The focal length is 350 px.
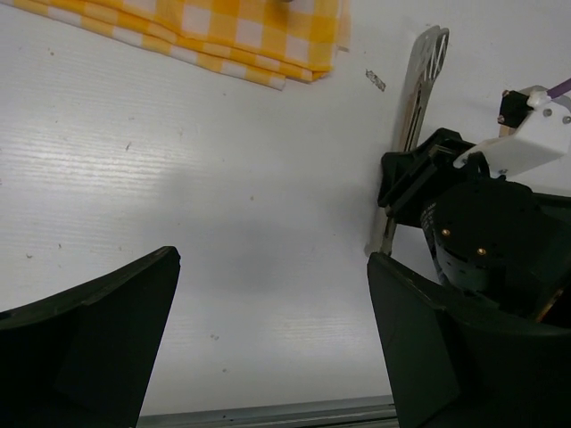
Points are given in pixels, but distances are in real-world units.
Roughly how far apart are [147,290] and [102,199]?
248 millimetres

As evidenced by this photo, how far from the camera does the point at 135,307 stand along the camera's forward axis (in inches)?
4.25

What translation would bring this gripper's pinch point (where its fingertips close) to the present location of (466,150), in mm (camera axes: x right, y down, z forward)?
(156, -72, 139)

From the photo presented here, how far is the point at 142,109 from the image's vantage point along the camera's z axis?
0.330 metres

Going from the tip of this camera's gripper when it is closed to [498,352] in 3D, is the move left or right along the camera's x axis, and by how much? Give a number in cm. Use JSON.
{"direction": "right", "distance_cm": 4.3}

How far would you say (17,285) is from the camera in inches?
12.30

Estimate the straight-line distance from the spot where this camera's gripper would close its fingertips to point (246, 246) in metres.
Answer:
0.227

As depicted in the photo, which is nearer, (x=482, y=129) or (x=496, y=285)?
(x=496, y=285)

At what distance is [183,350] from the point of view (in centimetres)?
36.4

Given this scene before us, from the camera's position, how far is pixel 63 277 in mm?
323

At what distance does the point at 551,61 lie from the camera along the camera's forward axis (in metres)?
0.483

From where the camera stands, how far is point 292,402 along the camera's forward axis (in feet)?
1.340

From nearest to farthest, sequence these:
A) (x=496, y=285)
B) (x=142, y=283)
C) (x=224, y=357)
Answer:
1. (x=142, y=283)
2. (x=496, y=285)
3. (x=224, y=357)

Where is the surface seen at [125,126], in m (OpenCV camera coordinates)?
(-0.151, -0.086, 0.327)

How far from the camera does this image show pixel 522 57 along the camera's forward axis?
1.530 feet

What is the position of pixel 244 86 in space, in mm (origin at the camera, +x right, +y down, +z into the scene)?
(-42, -134, 358)

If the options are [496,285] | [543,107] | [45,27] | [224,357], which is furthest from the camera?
[224,357]

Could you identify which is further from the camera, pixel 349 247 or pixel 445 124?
pixel 445 124

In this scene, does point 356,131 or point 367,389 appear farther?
point 367,389

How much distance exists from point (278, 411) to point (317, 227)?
21.9 cm

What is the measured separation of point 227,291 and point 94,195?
0.160 metres

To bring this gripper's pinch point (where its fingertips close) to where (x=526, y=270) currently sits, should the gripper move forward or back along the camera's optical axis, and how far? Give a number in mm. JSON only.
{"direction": "forward", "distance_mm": 29}

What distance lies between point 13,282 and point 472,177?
39.7cm

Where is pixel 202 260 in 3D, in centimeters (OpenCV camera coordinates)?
(-8.5, 4.5, 36.1)

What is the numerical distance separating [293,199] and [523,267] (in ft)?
0.787

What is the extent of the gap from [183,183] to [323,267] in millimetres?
180

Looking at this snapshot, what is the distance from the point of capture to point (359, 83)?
397 millimetres
